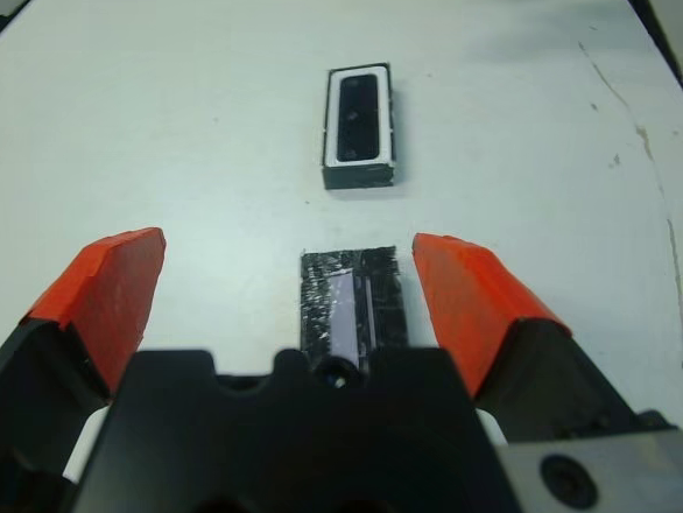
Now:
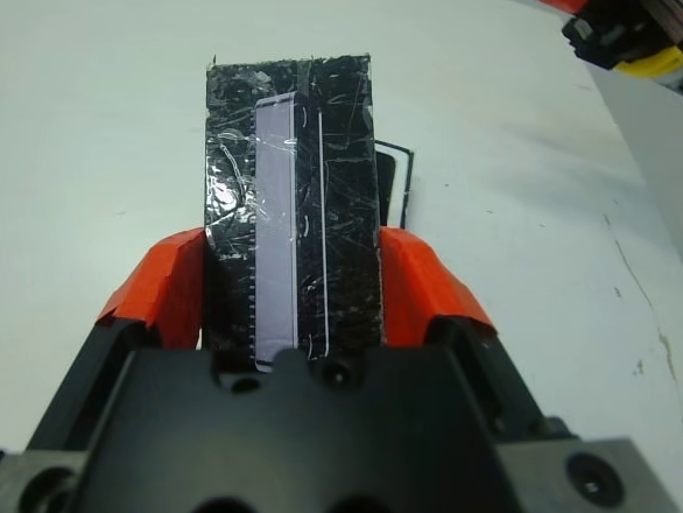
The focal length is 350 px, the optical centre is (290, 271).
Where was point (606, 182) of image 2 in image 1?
[580, 11]
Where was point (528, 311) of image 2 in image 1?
[512, 152]
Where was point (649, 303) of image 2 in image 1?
[626, 106]
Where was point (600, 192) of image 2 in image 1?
[575, 23]
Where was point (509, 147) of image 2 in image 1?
[480, 16]
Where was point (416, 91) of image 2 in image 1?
[383, 1]
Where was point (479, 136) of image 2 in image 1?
[450, 18]
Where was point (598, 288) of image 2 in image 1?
[575, 111]
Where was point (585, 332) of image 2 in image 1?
[564, 151]
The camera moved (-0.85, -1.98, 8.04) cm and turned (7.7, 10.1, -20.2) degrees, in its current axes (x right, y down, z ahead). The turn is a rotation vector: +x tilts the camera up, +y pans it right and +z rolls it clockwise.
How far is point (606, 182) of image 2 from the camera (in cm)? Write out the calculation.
In image 1: (580, 11)
Lens distortion: too large to triangulate
Depth by eye ~ 29.1 cm
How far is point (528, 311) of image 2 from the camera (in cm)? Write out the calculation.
In image 1: (512, 152)
Lens distortion: small
With the camera's turn undone = (512, 152) rotated by (-7.7, -10.1, 20.2) degrees = (447, 274)
Shift in x = 447 - 528 = -81 px
Pixels from centre = 447 - 290 = 157 px
Depth = (focal length * move right - pixels from centre * move ahead) / shift = (350 * (-0.85) - 157 * 8.04) / (-81) = (-297.5 - 1262.28) / (-81) = -1559.78 / (-81) = 19.3 cm
